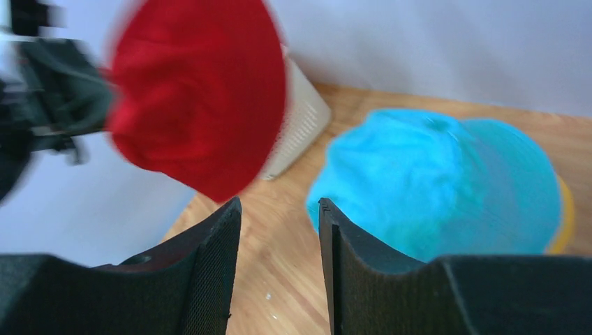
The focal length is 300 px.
**Suppose the brim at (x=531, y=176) and the teal hat swapped positions. From the camera's view, which side of the teal hat would the brim sit on, right or left?**
left

**If the robot turned its wrist camera as little as possible so that the teal hat just slipped out of view, would it turn left or right?**
left

**To come at the brim from its side facing away from the gripper, should you approach it from its left or right, in the camera's view?**
right

